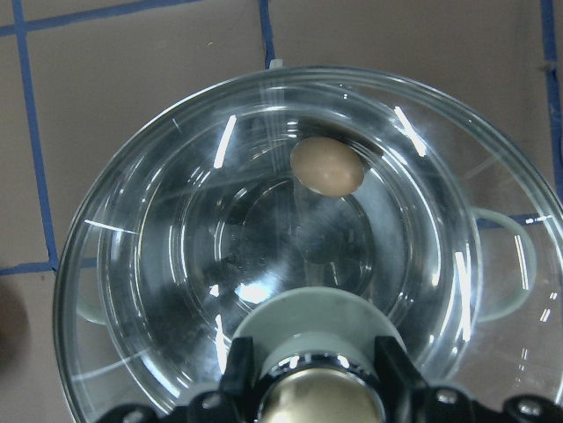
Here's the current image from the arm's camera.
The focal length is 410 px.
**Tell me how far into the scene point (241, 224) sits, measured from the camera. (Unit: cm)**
Somewhere near 33.3 cm.

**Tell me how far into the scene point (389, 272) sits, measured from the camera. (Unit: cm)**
Somewhere near 30.7 cm.

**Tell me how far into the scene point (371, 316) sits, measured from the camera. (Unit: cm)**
Somewhere near 16.0 cm.

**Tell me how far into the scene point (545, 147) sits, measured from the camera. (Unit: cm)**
Somewhere near 35.3 cm.

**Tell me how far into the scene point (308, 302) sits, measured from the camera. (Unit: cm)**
Somewhere near 15.9 cm.

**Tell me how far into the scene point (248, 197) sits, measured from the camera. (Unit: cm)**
Somewhere near 32.4 cm.

